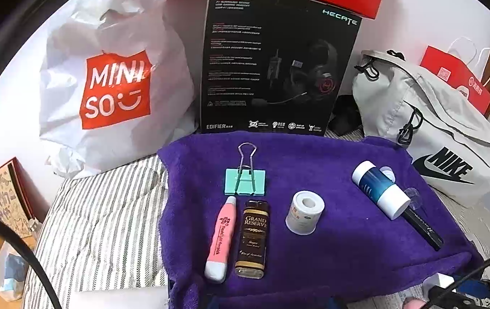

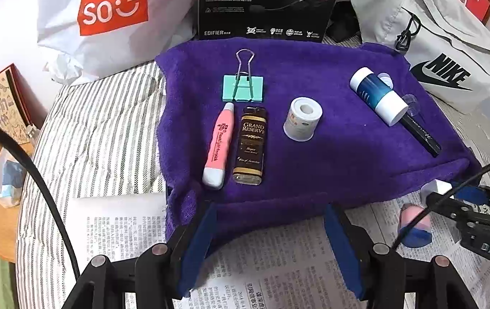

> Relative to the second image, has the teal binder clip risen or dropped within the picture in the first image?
dropped
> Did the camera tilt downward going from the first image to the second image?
yes
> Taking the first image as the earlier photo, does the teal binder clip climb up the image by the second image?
yes
